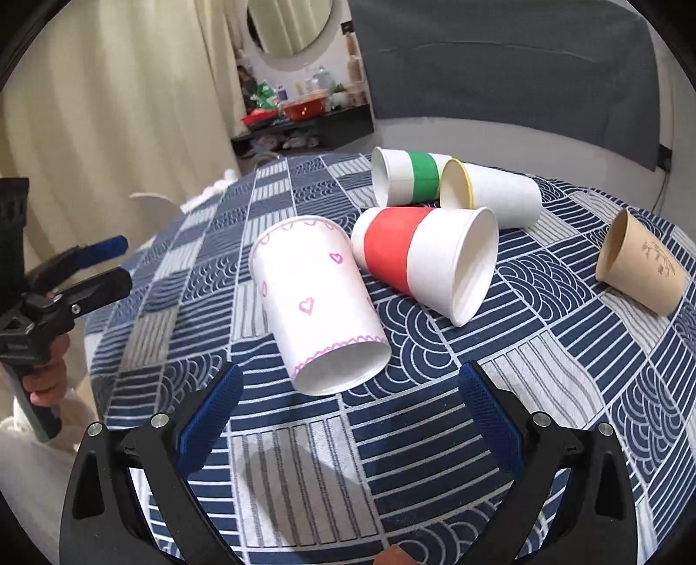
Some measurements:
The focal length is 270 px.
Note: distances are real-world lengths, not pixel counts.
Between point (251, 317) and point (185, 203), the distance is 44.5 inches.
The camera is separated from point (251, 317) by 8.2 inches.
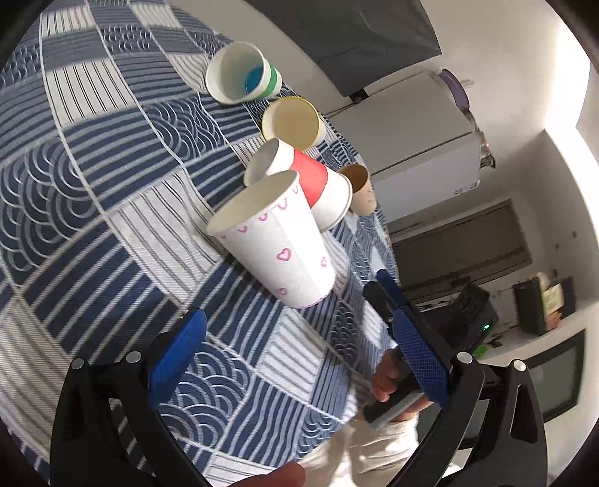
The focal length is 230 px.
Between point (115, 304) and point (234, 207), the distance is 4.1 inches.
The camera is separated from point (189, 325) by 3.5 inches.
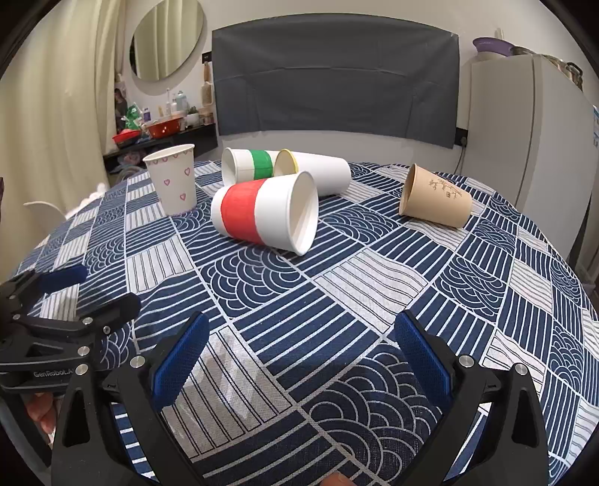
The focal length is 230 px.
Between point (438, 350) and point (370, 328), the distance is 3.0 inches.
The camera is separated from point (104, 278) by 7.2 inches.
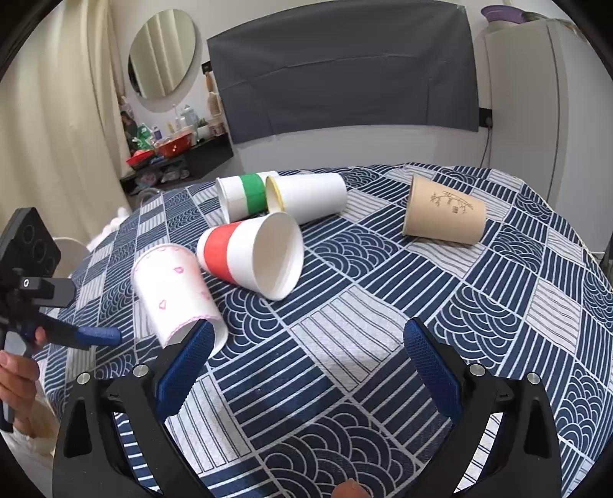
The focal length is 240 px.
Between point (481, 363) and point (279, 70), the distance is 43.5 inches.
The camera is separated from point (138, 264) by 6.5 inches.
